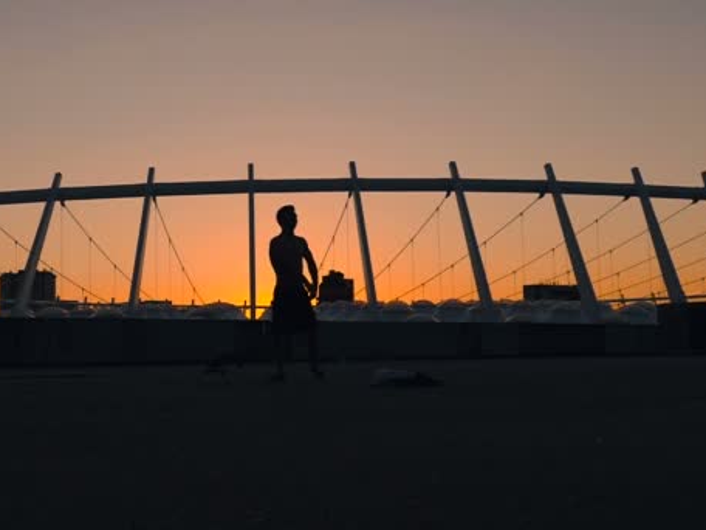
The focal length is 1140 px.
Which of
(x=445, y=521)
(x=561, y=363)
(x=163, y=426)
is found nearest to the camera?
(x=445, y=521)

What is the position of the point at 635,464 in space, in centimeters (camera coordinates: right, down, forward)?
(103, 73, 420)

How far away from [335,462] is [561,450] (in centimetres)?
96

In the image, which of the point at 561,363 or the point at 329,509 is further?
the point at 561,363

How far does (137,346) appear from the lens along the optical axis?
18.1 metres

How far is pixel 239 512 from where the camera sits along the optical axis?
3273mm

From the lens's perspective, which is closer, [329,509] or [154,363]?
[329,509]

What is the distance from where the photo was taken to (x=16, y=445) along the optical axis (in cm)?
510

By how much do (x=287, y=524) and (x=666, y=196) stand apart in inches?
2099

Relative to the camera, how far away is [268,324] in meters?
18.6

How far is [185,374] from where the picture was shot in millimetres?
12802

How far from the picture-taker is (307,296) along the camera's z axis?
11.7 meters

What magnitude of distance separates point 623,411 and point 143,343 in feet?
41.2

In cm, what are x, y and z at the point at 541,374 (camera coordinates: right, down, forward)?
(189, 110, 1157)

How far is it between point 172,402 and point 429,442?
3302mm

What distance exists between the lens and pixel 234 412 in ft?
22.5

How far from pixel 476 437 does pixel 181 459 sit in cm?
140

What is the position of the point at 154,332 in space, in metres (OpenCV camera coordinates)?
(-3.19, 1.08, 18.14)

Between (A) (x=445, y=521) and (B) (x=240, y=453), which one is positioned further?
(B) (x=240, y=453)

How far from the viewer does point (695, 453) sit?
14.9ft

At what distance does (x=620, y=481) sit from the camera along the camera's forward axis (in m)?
3.78

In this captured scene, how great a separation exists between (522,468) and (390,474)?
50cm

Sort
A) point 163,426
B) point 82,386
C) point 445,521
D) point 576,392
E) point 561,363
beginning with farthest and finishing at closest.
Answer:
point 561,363 > point 82,386 > point 576,392 > point 163,426 > point 445,521
